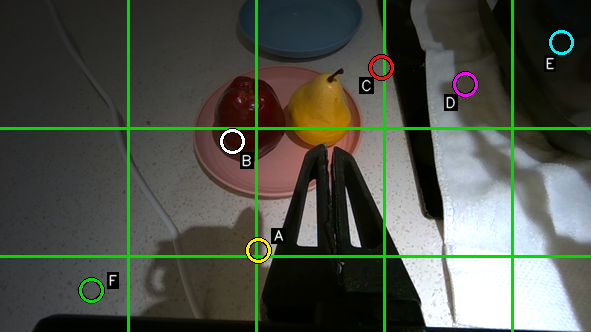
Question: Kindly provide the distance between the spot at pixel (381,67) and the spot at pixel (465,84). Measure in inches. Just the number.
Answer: 4.6

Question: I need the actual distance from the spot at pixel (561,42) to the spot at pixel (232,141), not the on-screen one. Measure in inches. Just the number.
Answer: 13.4

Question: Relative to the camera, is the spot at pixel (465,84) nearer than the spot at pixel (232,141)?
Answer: nope

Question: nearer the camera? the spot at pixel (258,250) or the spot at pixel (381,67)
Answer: spot at pixel (258,250)

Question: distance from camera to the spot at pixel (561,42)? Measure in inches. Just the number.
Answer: 11.5

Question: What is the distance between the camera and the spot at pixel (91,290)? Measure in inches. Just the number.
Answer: 11.2

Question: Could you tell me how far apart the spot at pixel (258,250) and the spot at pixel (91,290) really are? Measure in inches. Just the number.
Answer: 6.4

